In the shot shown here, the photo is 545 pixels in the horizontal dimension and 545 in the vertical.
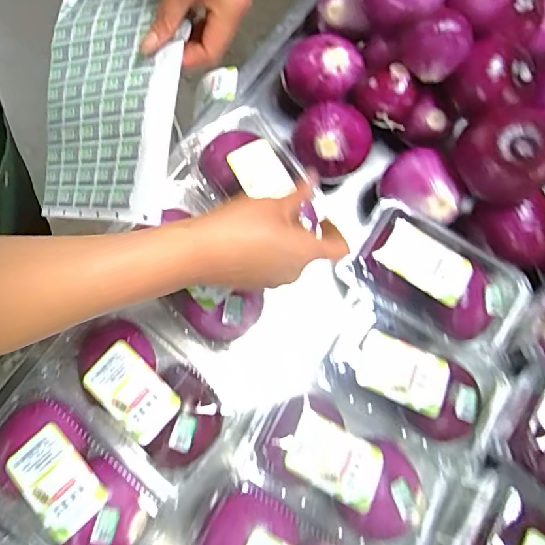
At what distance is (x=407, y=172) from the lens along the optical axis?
1.741ft

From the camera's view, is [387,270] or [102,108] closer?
[102,108]

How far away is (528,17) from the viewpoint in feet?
1.834

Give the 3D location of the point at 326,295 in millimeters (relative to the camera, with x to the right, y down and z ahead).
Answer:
(53, 22, 523)

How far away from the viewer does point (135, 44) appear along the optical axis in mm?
382

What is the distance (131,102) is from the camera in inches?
14.90

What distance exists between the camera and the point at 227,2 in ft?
1.128

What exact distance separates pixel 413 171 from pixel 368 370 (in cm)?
21.4

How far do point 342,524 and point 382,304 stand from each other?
20.3cm

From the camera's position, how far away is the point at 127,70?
0.385m

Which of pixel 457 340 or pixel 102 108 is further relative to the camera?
pixel 457 340

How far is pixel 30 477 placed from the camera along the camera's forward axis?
1.281 ft

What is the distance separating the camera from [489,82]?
52.8cm

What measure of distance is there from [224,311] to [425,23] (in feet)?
1.157

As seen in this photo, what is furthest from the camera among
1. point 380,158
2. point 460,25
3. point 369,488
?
point 380,158

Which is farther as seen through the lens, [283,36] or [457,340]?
[283,36]

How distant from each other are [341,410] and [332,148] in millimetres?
265

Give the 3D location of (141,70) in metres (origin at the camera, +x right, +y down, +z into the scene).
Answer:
(-0.111, -0.170, 0.377)

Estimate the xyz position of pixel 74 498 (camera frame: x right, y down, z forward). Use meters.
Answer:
(-0.164, 0.183, 0.392)

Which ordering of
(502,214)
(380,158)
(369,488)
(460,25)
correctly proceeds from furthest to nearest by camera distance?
1. (380,158)
2. (502,214)
3. (460,25)
4. (369,488)

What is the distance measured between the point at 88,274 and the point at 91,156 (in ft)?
0.542

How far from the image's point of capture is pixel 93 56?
407 mm

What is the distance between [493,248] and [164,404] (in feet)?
1.305
